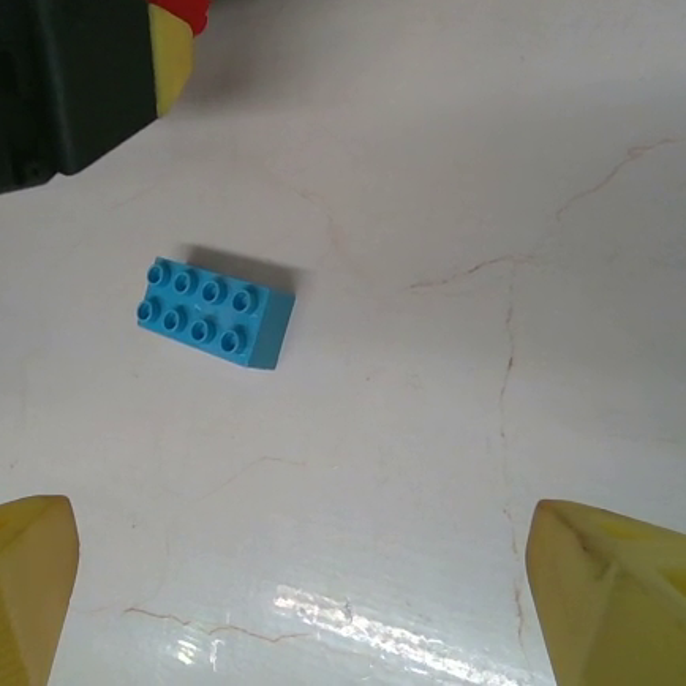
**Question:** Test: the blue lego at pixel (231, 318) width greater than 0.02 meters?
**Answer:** yes

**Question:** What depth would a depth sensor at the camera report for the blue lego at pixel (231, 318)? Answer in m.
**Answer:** approximately 0.244 meters

